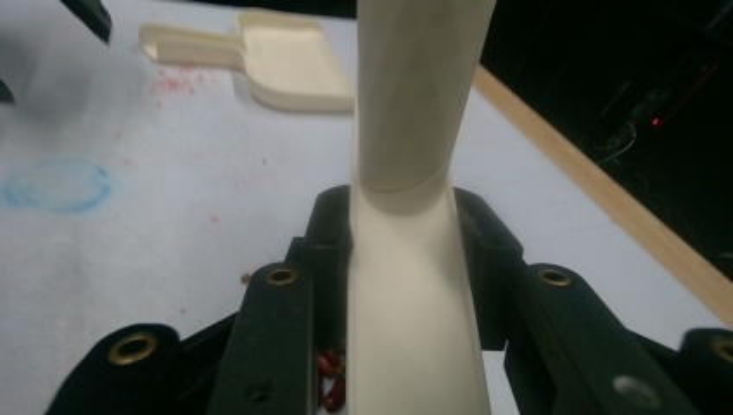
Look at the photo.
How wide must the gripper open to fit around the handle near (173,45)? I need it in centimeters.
roughly 2.9 cm
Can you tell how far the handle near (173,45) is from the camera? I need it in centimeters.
The depth is 31.8 cm.
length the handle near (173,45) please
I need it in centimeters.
Best guess, 8.4 cm.
